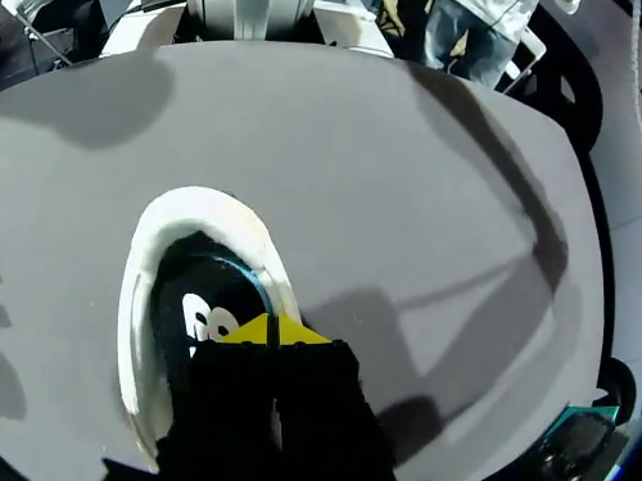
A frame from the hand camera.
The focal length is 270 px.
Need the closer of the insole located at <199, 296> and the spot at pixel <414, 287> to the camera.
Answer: The insole located at <199, 296>.
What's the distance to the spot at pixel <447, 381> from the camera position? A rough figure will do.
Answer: ~9 inches.
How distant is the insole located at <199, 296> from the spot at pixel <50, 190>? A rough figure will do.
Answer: ~8 inches.
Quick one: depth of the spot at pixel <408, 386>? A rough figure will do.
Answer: ~8 inches.
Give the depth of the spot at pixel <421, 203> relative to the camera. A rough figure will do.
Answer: ~10 inches.
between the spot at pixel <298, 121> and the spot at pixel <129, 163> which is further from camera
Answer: The spot at pixel <298, 121>.
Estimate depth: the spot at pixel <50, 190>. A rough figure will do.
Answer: ~6 inches.
